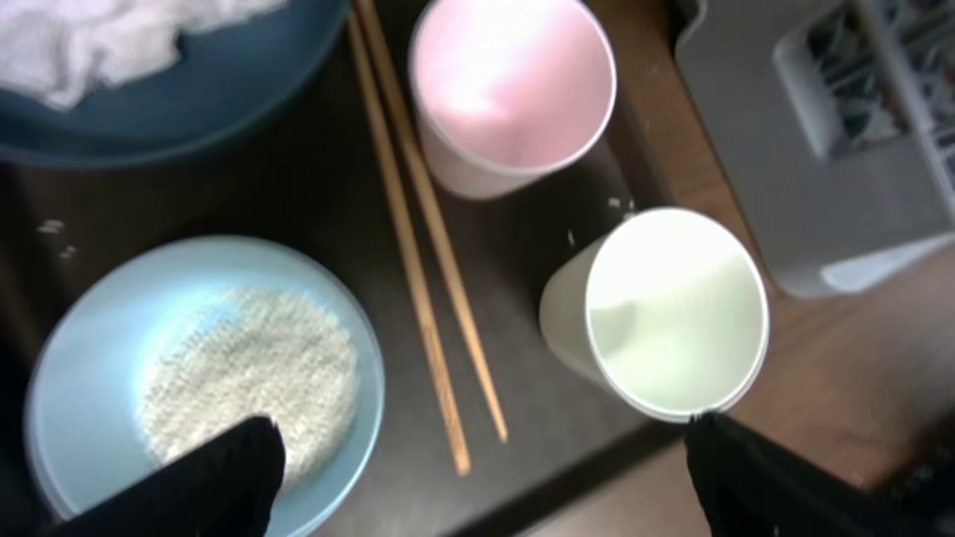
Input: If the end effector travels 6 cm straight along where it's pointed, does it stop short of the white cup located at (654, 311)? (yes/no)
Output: Yes.
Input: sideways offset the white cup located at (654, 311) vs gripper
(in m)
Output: Right: 0.084 m.
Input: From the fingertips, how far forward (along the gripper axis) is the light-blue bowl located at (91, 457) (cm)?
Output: 6.1 cm.
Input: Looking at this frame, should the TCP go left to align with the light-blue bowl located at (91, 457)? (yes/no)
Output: Yes.
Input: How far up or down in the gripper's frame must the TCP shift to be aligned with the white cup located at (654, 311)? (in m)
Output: Down: 0.049 m.
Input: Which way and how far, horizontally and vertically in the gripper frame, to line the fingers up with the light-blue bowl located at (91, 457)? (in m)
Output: Left: 0.148 m and down: 0.073 m.
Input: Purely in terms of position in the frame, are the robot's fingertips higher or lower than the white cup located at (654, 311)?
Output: Lower.
